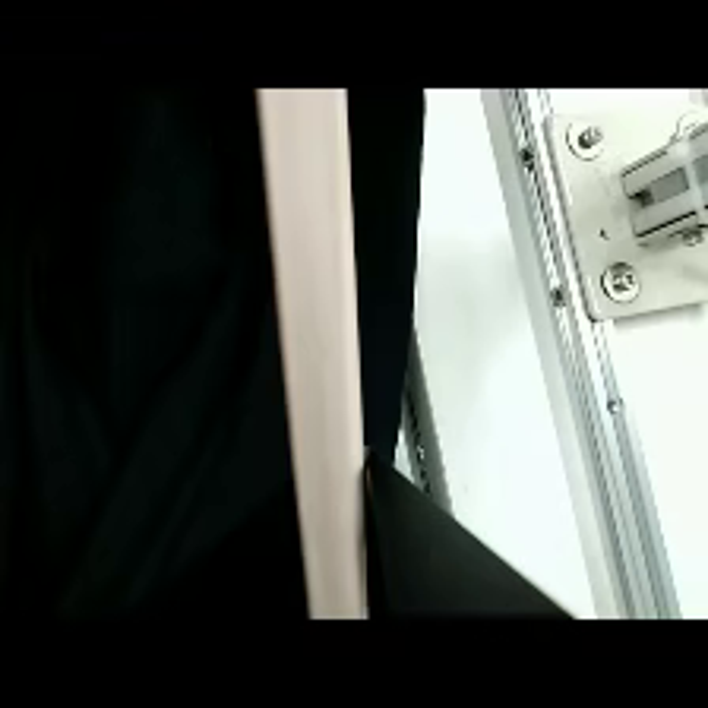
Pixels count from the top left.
**Compute the depth of pixel (573, 402) in camera coordinates.**
36.2 centimetres

**Pixel (77, 431) is less than 10 centimetres from camera, true?**
nope

**How much farther away does pixel (463, 330) sit than pixel (225, 339)?**
6.3 centimetres

**Could you tell me how far apart pixel (77, 431) and pixel (121, 380) really are?**
2.4 centimetres

**Give me the depth of pixel (184, 279).**
29.1 centimetres

**how far behind pixel (121, 380), depth-wise, is pixel (564, 595)?**
7.0 centimetres

